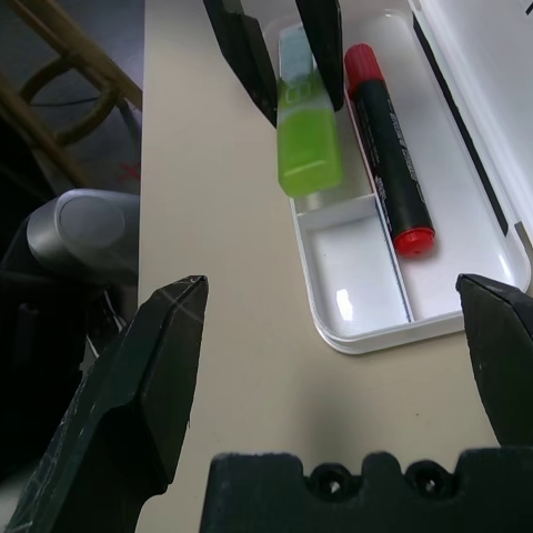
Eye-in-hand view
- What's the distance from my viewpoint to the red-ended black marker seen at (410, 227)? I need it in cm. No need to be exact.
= 18
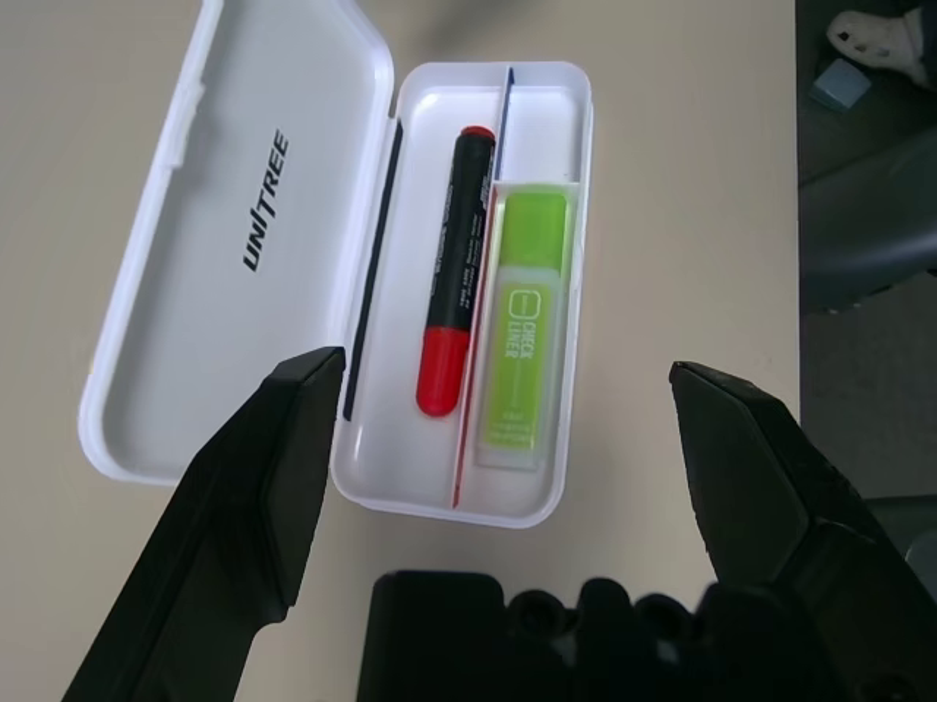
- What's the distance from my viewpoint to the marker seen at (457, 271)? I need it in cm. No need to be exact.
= 23
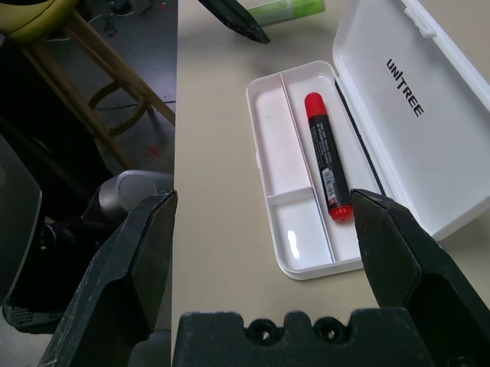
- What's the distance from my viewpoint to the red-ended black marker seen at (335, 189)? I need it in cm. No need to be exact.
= 22
